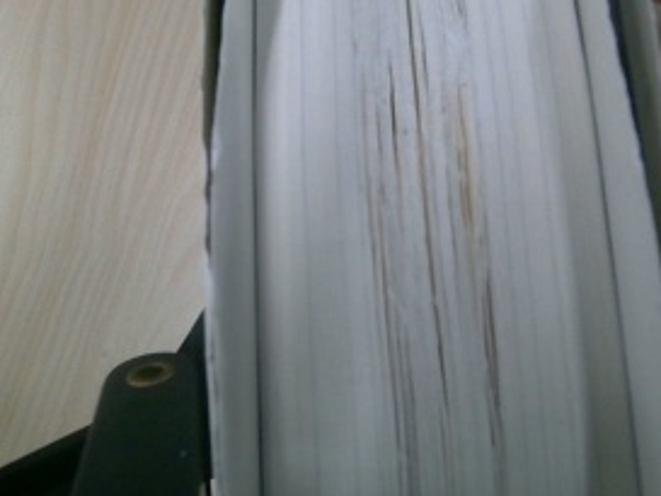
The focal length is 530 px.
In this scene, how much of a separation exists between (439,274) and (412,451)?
2.1 centimetres

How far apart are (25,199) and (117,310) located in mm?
78

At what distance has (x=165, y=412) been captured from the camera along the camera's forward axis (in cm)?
6.7

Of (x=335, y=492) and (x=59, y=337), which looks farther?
(x=59, y=337)

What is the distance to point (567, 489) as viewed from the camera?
5.9 centimetres

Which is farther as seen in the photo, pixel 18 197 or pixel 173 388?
pixel 18 197

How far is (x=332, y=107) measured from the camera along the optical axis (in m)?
0.069

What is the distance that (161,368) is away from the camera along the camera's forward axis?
7.6cm

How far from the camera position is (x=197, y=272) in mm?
267

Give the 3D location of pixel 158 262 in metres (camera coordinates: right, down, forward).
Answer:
(-0.086, 0.007, 0.269)

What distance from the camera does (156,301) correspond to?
0.868 feet

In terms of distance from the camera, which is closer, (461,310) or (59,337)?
(461,310)

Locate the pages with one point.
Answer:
(429, 257)

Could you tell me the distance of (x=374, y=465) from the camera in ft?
0.204

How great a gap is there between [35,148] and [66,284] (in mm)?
76

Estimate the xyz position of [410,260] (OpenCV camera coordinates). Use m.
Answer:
(0.010, 0.002, 0.065)

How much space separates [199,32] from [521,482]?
29.1 cm

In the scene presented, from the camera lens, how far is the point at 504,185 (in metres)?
0.065
